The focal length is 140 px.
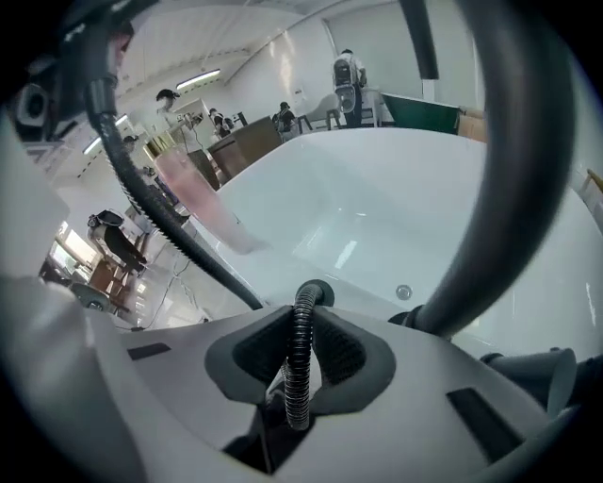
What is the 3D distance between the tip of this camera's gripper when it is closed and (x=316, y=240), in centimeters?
72.2

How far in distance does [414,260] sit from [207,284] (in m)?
1.421

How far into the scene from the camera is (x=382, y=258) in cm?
62.0

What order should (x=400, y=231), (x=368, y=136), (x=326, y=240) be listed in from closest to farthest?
1. (x=368, y=136)
2. (x=400, y=231)
3. (x=326, y=240)

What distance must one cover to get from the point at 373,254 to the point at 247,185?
673 millimetres

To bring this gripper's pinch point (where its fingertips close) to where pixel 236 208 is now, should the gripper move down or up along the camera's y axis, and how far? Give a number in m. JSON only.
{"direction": "up", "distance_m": 0.175}

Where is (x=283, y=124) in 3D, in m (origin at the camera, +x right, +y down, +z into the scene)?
(-0.429, -2.493, 2.687)

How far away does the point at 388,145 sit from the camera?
0.480m

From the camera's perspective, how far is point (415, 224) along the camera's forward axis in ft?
1.871

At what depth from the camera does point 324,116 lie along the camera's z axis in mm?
1296

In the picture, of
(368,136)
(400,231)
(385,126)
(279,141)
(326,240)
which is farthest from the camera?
(385,126)

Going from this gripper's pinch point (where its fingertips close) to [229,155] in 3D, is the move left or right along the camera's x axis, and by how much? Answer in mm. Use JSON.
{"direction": "left", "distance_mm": 731}

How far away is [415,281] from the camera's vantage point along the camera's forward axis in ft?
1.663

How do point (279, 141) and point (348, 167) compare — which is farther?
point (279, 141)

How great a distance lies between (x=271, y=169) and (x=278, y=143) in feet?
3.062

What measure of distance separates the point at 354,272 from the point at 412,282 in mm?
261

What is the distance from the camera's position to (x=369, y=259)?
0.642 meters

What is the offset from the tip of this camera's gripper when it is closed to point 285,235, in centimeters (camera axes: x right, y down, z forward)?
(-8.2, -5.9, 65.7)

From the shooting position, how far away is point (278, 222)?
0.727m

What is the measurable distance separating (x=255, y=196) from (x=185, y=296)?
1.141 m

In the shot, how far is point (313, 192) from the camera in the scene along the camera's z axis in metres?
0.831

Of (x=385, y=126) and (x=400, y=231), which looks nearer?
(x=400, y=231)

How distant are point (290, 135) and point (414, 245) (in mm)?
3356

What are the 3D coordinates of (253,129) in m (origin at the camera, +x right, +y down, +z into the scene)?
(-0.445, -0.978, 1.099)

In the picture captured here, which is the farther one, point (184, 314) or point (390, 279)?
point (184, 314)

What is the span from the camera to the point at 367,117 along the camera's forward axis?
2.010 m

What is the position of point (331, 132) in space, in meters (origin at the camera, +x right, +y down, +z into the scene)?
(0.143, -0.517, 0.615)
